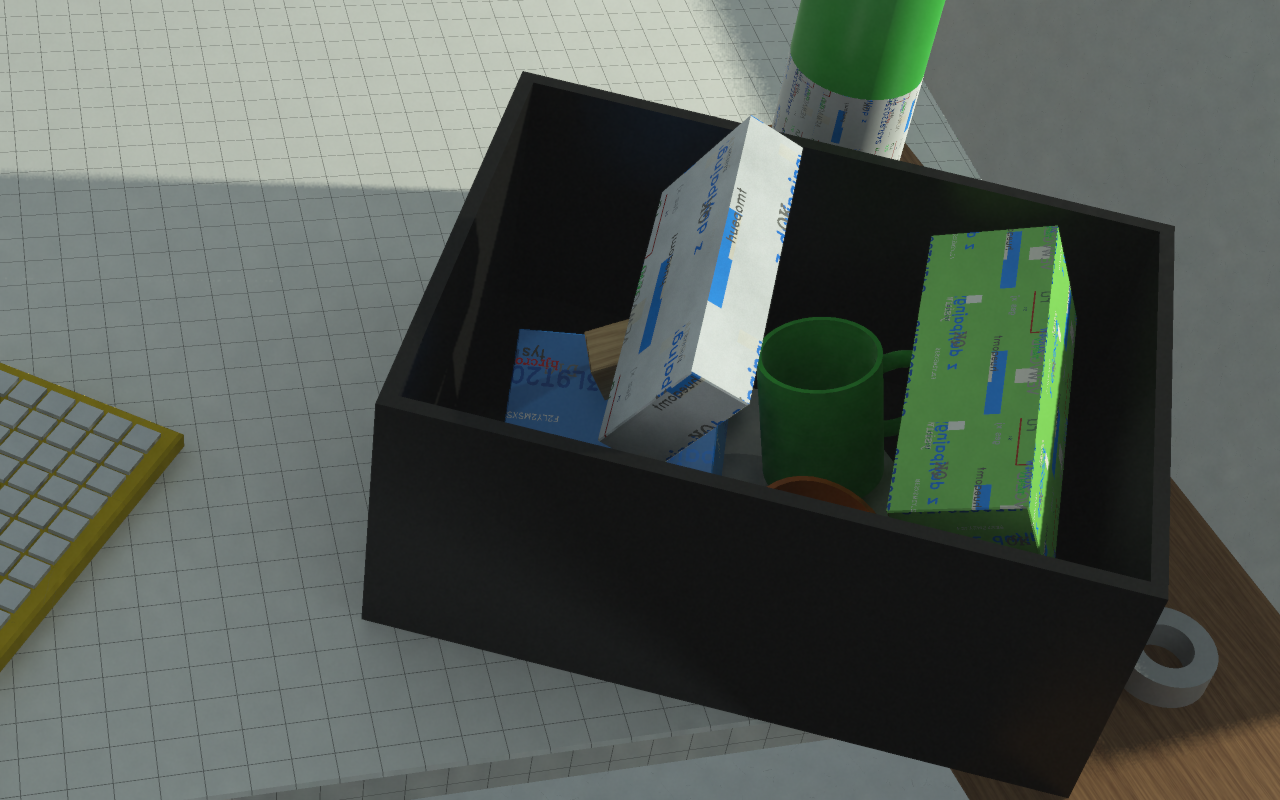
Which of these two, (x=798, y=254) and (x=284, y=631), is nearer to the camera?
(x=284, y=631)

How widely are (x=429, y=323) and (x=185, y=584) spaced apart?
0.215m

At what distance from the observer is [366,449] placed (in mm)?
1205

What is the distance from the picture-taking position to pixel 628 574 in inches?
41.00

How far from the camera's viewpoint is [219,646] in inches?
42.81

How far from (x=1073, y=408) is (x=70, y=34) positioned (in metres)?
0.762

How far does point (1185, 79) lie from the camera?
1854mm

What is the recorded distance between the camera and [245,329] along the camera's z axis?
1.264 m

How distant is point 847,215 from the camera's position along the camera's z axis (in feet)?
4.007

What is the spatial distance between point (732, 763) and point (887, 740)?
1.172 m

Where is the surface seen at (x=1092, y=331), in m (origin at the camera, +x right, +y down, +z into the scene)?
(0.281, -0.042, 1.243)

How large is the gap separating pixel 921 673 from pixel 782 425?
6.74 inches

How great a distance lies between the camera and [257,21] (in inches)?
59.01

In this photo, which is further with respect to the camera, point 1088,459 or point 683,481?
point 1088,459

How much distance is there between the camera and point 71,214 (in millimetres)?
1318

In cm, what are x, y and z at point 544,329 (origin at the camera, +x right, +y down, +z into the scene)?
(-6.2, -4.6, 129.6)

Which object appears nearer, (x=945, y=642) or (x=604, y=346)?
(x=945, y=642)
